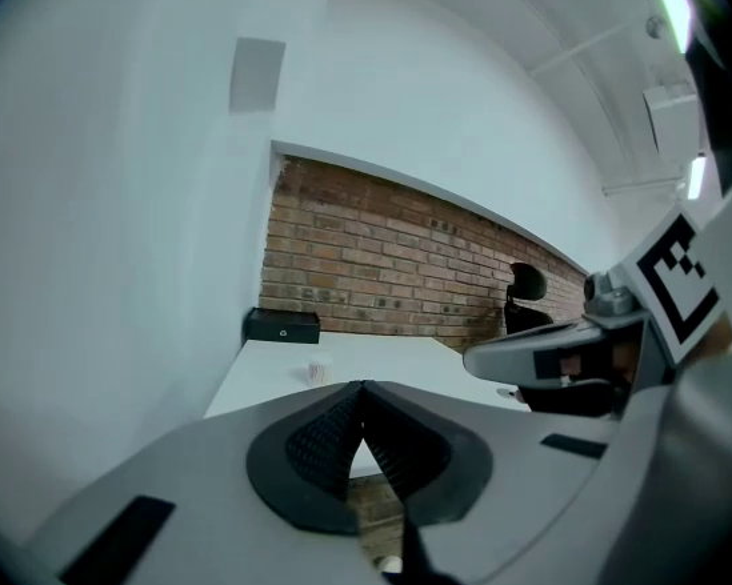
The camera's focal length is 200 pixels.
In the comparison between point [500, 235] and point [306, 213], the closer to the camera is point [306, 213].
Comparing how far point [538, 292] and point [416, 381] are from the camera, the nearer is point [416, 381].
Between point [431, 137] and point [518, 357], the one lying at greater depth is point [431, 137].
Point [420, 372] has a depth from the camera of 59.4 cm.
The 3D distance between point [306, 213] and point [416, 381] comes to 70.6 cm.
